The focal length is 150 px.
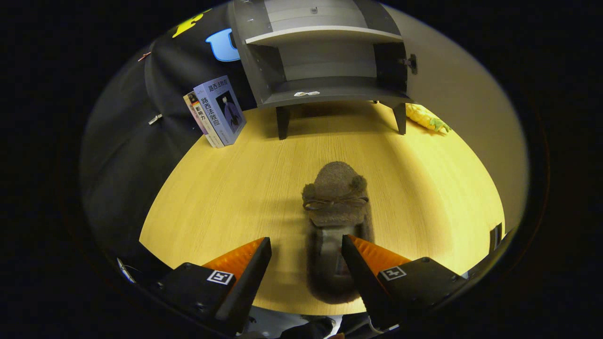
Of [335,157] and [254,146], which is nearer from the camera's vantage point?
[335,157]

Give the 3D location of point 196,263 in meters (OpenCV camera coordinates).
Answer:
(-0.200, 0.186, 0.184)

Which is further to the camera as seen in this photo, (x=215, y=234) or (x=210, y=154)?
(x=210, y=154)

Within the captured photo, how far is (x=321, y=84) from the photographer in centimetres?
34.3

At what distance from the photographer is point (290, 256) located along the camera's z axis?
18.7cm

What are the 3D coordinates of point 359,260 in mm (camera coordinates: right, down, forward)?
(41, 74, 95)

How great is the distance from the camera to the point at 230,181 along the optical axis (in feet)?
1.04

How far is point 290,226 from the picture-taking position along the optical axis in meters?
0.22

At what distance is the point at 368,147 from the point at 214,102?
0.42 meters

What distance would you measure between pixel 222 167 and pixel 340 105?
455mm

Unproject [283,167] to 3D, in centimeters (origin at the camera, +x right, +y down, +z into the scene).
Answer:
(-4.5, -2.0, 31.6)

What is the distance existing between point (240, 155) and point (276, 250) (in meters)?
0.29

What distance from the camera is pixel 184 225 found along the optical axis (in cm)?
24.9

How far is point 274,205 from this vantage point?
0.25 meters

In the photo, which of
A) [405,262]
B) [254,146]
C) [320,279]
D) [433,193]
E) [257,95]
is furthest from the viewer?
[254,146]

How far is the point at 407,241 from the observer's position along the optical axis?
0.16 m

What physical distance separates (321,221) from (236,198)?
18.5cm

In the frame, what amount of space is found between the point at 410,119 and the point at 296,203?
452 millimetres

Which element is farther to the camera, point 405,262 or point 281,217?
point 281,217

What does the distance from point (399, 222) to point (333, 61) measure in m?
0.59

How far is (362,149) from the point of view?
1.028 feet

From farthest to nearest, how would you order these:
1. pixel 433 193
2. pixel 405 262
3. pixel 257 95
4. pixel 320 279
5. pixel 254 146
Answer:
pixel 254 146, pixel 257 95, pixel 433 193, pixel 320 279, pixel 405 262

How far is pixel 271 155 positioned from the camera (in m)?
0.35
